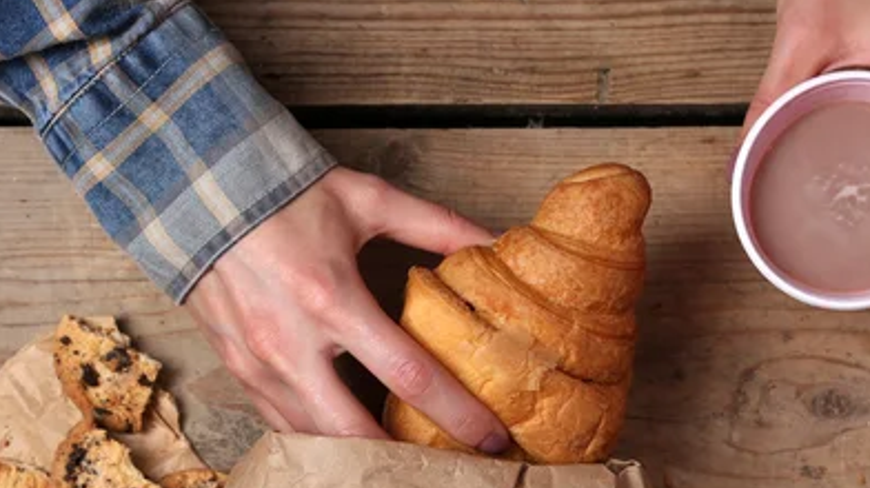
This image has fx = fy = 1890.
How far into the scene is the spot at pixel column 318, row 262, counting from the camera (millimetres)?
Approximately 745 mm.
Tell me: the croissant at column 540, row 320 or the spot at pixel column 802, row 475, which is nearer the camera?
The croissant at column 540, row 320, it seems.
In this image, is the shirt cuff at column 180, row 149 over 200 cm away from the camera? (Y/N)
N
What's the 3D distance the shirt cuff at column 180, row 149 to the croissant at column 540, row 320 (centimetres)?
Around 16 cm.
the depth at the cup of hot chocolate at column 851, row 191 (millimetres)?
Somewhere near 725 mm.
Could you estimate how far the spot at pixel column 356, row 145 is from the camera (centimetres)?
Estimated at 84 cm.
